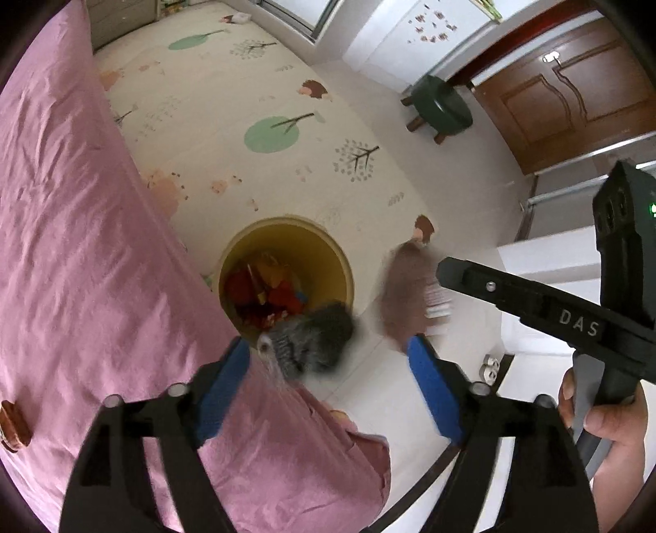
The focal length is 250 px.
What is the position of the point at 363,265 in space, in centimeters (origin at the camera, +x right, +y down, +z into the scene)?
(12.0, -3.0, 86.8)

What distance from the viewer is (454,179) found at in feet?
3.795

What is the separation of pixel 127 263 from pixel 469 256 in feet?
4.278

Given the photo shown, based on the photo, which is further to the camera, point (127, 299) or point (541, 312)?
point (127, 299)

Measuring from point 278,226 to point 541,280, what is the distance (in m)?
1.352

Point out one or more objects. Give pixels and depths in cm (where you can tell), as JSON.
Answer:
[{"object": "pink bedspread", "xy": [82, 245]}, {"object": "yellow bin", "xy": [344, 267], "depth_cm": 52.9}, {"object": "small brown scrap", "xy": [12, 427]}]

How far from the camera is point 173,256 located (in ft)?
0.806

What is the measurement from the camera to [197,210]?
0.661 metres

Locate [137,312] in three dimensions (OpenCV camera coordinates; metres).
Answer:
(-0.165, 0.033, 0.169)

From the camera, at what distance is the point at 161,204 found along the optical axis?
24.13 inches

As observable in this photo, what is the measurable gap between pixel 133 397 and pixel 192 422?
166 mm

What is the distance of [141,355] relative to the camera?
16.3 cm

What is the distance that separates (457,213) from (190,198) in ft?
3.824

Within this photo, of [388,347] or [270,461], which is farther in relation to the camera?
[388,347]

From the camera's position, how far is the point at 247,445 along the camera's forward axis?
0.593ft

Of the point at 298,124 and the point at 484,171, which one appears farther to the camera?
the point at 484,171

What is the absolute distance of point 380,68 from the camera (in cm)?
93.4

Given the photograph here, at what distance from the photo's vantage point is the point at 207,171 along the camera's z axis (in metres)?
0.679
